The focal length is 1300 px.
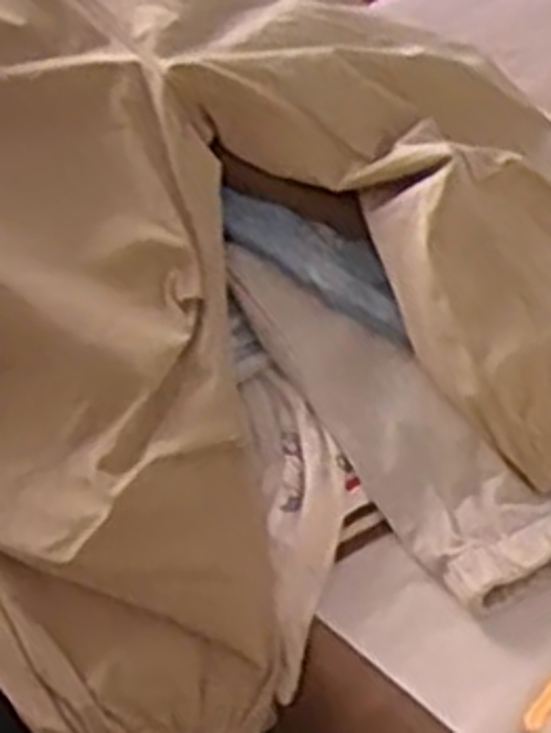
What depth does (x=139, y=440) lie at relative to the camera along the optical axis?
0.590m

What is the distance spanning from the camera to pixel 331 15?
0.694 meters

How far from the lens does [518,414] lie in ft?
1.894

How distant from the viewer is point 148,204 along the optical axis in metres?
0.642

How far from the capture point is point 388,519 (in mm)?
597

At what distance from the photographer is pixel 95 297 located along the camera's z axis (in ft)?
2.061

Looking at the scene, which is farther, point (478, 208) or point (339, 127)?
point (339, 127)

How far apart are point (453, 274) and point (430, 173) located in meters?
0.057

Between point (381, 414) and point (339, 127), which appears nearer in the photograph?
point (381, 414)

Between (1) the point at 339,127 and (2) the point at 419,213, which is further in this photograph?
(1) the point at 339,127

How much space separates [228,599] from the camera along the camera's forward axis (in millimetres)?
585

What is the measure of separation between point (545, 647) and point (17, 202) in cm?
33.9

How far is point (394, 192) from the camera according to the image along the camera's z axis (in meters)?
0.627

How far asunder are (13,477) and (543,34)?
50.2 centimetres

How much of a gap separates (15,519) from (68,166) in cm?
18.2

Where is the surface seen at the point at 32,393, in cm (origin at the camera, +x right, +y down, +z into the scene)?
(-11.6, 1.3, 62.4)

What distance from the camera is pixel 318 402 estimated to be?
62.0 cm

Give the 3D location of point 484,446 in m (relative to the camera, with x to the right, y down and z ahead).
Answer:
(0.098, 0.037, 0.601)

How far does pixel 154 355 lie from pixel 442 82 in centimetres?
21.3

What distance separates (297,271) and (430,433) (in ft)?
0.348

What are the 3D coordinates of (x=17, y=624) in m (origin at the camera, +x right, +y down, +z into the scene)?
(-0.118, 0.119, 0.600)
